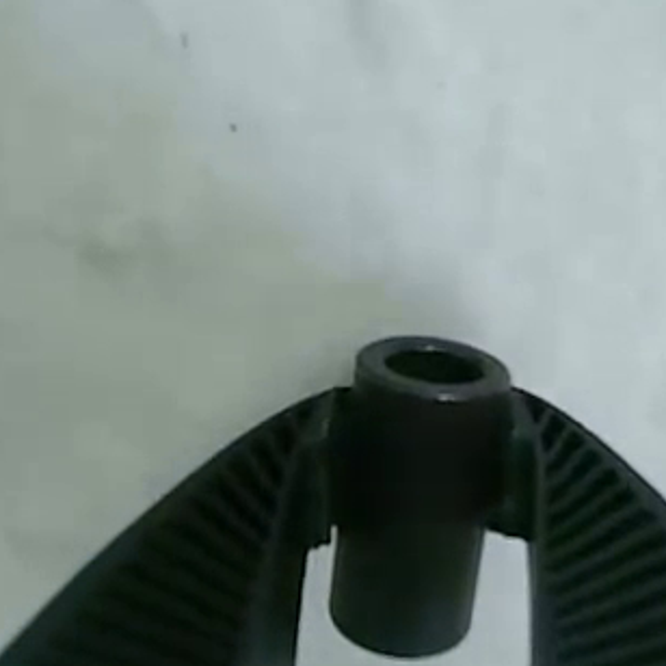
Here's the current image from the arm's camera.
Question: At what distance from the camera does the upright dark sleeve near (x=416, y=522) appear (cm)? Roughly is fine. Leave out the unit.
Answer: 11

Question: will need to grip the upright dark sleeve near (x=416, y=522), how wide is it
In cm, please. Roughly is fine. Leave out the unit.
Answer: 2

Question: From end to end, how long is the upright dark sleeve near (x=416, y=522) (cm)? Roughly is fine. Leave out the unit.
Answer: 4

